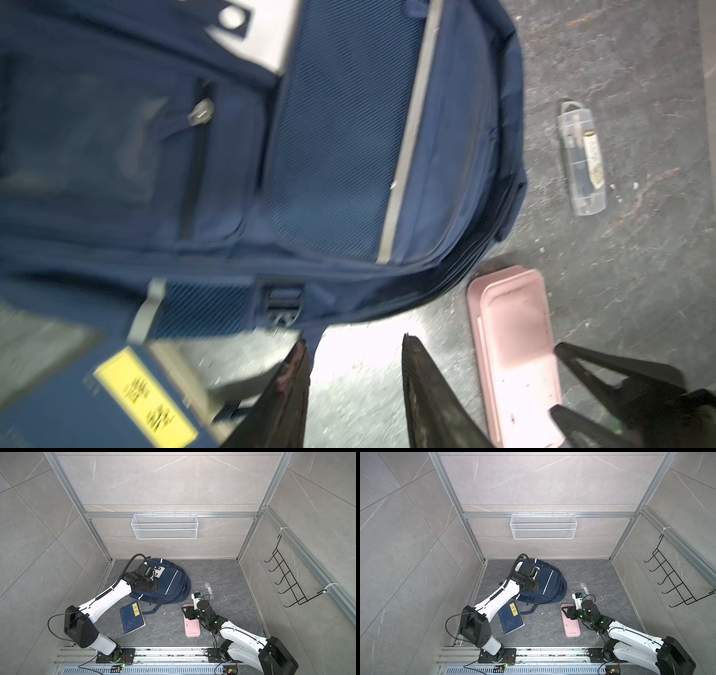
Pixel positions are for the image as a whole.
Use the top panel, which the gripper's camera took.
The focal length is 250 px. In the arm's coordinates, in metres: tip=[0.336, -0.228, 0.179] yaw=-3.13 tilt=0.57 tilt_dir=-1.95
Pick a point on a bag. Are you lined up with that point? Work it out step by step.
Bag: pixel (329, 155)
Spot straight below the gripper: (318, 283)
Error right in the image ≈ 0.004 m
Error up in the image ≈ 0.101 m
Image right, in the arm's axes = (cos(yaw), sin(yaw)) = (cos(-3.13), sin(-3.13)) = (-1.000, -0.012)
Image up, in the arm's axes = (-sin(yaw), cos(yaw)) = (0.012, -1.000)
Move = error right × image right + error up × image up = 0.004 × (-1.000, -0.012) + 0.101 × (0.012, -1.000) = (-0.003, -0.101) m
New position = tip + move = (0.336, -0.228) + (-0.003, -0.101) = (0.333, -0.329) m
Distance to move = √((-0.003)² + (-0.101)²) = 0.101 m
Lined up (within 0.02 m)? 0.101 ≥ 0.02, so no
